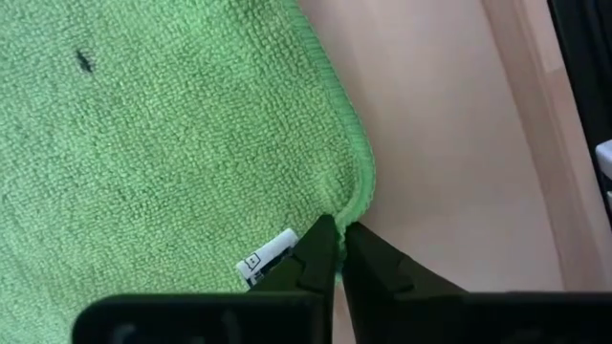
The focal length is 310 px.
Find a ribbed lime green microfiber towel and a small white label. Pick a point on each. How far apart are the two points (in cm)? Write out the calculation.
Ribbed lime green microfiber towel: at (185, 147), depth: about 10.8 cm
Small white label: at (264, 258), depth: about 10.8 cm
Difference in the image plane: about 4.7 cm
Depth difference = 10.8 - 10.8 = 0.0 cm
Total distance = sqrt(difference in the image plane^2 + depth difference^2) = sqrt(4.7^2 + 0.0^2) = 4.7 cm
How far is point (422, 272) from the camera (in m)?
0.07
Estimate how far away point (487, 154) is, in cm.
10.6
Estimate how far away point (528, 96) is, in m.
0.10
